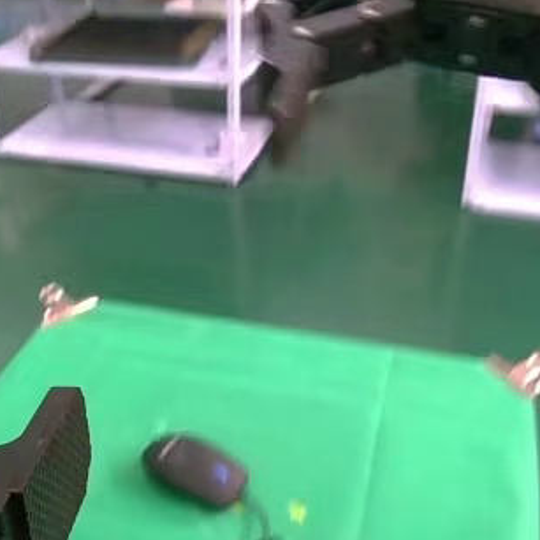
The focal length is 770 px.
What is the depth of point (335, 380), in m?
0.772
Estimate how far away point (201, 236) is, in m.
2.266
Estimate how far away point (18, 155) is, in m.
2.624
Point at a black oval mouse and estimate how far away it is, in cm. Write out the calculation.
Position in the image: (196, 470)
Endpoints: (150, 444), (243, 493)
Apparent span = sqrt((243 - 150)^2 + (493 - 444)^2) = 105 px
True span ≈ 9.3 cm
Depth = focal length * true span / apparent span = 770 * 9.3 / 105 = 68.2 cm
